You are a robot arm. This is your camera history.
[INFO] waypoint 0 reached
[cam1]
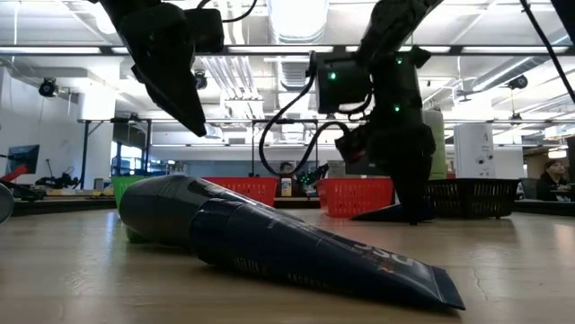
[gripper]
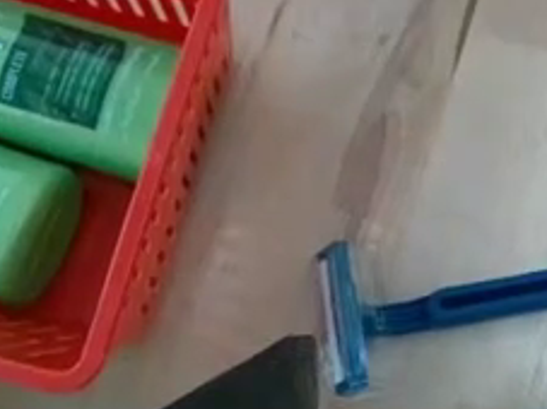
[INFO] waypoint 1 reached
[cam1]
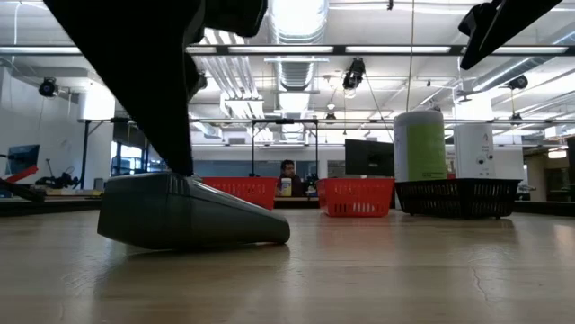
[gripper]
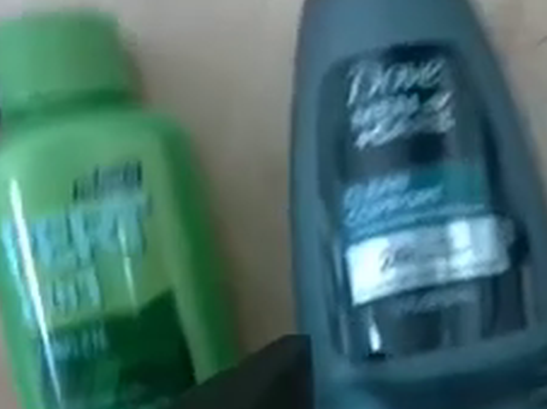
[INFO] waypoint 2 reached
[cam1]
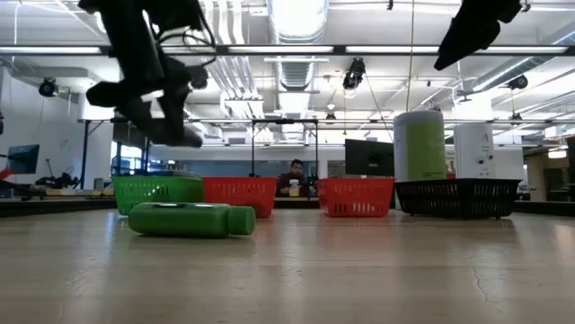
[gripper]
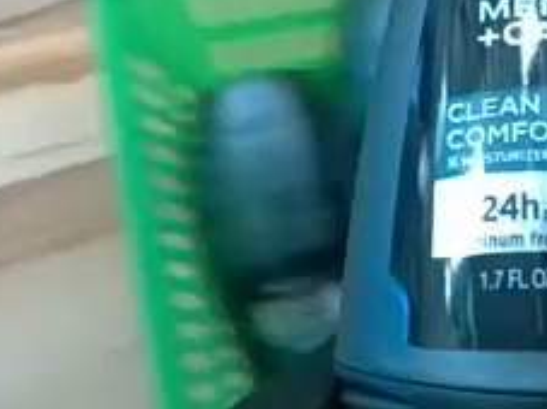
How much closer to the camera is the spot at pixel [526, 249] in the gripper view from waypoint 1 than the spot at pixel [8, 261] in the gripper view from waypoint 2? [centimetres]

12.5 centimetres

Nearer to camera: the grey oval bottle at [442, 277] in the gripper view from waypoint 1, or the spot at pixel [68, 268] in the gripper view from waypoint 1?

The grey oval bottle at [442, 277] in the gripper view from waypoint 1

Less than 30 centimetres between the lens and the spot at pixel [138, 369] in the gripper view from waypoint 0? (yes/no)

Yes

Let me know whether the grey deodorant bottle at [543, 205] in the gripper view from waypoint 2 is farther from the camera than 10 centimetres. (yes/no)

No

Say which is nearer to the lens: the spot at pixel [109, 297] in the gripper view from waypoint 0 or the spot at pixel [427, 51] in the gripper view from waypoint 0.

The spot at pixel [109, 297] in the gripper view from waypoint 0

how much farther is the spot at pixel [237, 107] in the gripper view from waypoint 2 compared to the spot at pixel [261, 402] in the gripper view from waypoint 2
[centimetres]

11.1 centimetres

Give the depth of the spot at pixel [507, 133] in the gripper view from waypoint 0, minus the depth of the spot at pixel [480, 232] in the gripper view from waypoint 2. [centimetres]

14.2 centimetres

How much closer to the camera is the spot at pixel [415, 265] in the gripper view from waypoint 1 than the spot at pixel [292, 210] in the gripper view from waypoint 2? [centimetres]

7.2 centimetres

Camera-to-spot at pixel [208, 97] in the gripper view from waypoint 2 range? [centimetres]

20.5 centimetres

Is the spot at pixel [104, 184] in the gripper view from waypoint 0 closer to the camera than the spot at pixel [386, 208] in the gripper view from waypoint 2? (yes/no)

No

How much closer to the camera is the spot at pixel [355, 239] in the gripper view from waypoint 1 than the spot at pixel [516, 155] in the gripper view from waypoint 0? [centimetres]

9.7 centimetres

